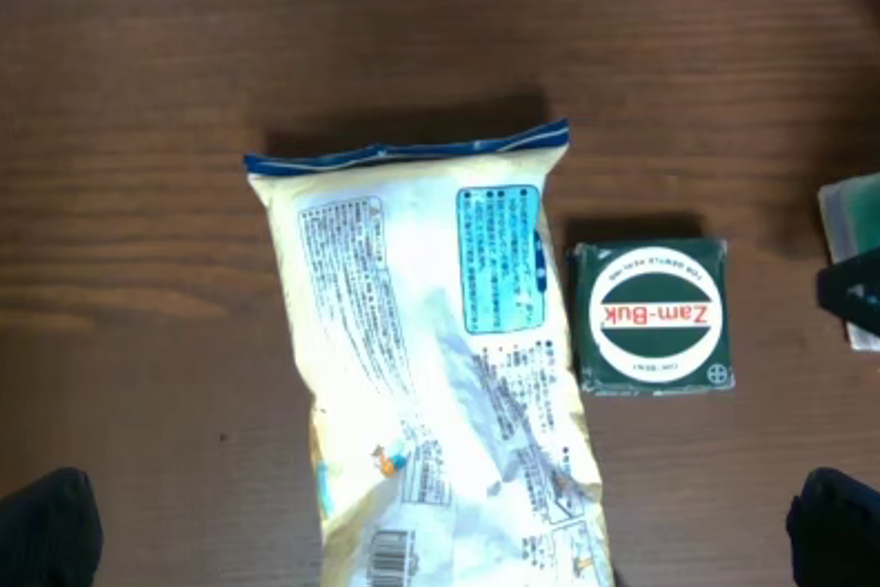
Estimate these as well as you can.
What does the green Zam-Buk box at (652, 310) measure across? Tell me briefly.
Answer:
I'd put it at 6.2 cm.
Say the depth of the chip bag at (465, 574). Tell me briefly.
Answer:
About 26.7 cm.
